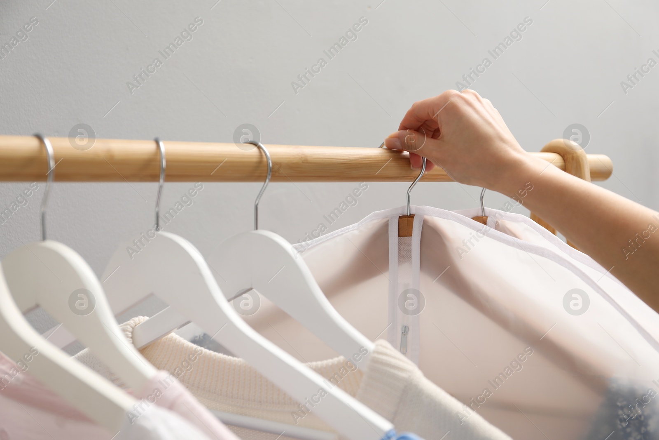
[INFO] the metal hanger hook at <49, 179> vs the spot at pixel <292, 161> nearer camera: the metal hanger hook at <49, 179>
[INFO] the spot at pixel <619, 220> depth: 58.0cm
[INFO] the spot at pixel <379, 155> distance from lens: 70.8cm
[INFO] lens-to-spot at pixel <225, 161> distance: 58.9cm
